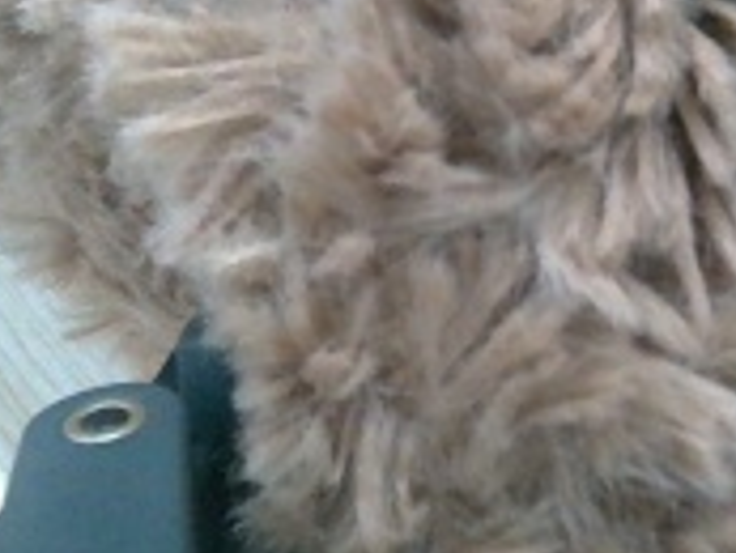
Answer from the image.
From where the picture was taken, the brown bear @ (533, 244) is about 7 centimetres away.
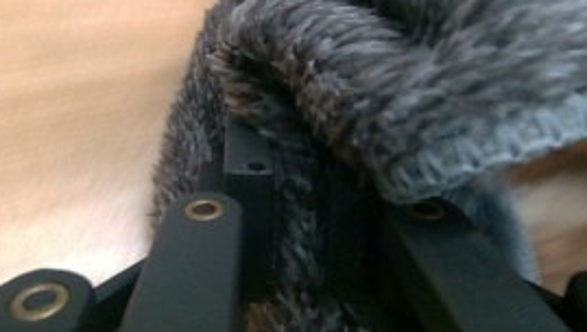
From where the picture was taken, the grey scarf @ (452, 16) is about 7 centimetres away.
